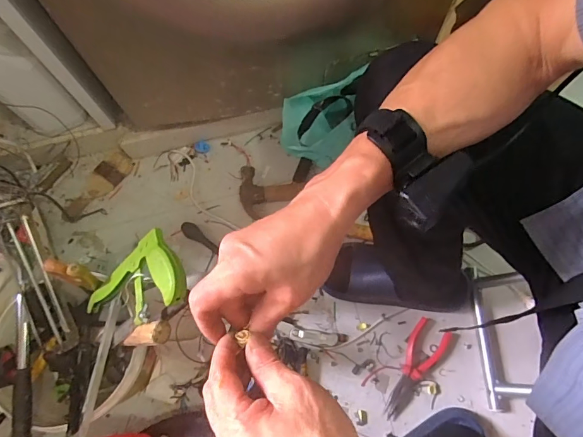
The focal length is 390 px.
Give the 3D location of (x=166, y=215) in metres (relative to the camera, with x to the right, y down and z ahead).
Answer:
(-0.263, -0.007, 0.822)

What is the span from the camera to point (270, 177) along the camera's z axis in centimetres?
84.2

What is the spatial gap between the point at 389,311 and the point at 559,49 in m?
0.548

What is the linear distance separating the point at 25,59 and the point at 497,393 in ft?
3.203

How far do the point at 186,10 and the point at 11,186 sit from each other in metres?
0.492

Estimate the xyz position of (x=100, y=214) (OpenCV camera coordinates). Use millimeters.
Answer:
(-405, -9, 826)

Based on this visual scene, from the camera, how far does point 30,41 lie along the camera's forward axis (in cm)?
58.0

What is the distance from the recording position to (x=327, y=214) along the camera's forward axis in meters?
0.294

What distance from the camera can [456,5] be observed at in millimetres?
545

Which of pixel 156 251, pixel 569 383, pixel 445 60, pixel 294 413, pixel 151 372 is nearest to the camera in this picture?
pixel 294 413

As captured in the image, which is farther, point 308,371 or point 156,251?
point 308,371

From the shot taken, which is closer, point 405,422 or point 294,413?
point 294,413

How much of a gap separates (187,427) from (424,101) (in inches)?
24.19

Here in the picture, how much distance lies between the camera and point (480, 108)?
0.310 m

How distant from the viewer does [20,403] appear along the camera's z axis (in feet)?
1.809

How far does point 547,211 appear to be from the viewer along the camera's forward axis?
15.31 inches

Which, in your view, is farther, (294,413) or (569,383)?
(569,383)

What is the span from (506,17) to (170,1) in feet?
1.278

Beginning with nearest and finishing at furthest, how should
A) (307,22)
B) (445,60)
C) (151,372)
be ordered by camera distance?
(445,60), (307,22), (151,372)

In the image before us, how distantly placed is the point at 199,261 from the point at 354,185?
1.821ft

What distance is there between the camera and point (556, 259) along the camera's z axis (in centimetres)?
40.5

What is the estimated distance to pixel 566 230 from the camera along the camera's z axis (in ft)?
1.286

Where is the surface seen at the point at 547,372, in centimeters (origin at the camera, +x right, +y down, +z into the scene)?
(25.7, 15.4, 39.2)
